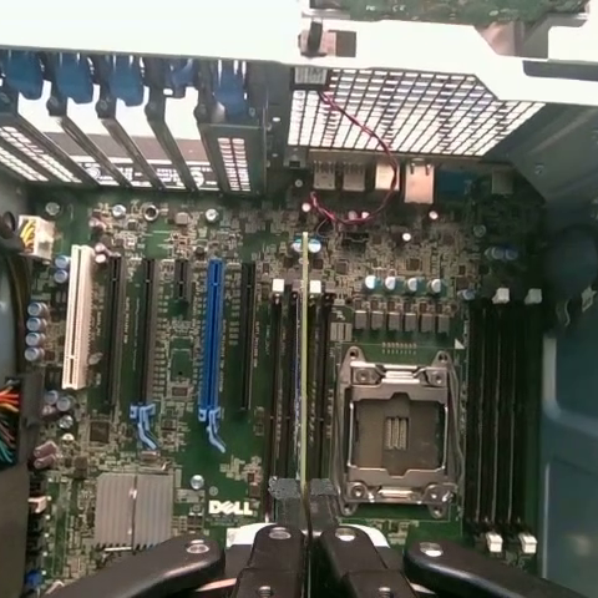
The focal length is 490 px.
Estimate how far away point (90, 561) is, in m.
0.297
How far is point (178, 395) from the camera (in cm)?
30.4
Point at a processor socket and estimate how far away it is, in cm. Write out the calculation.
Pixel: (395, 435)
Edges: (392, 502), (400, 366)
Apparent span = √((400 − 392)² + (502 − 366)²) = 136 px
Real span ≈ 8.4 cm
Depth = focal length × real span / apparent span = 490 × 8.4 / 136 = 30.3 cm
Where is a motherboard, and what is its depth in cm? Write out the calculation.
Pixel: (196, 320)
Edges: (47, 386), (530, 362)
Apparent span = √((530 − 47)² + (386 − 362)²) = 484 px
Real span ≈ 30.2 cm
Depth = focal length × real span / apparent span = 490 × 30.2 / 484 = 30.6 cm
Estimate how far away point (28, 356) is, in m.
0.295
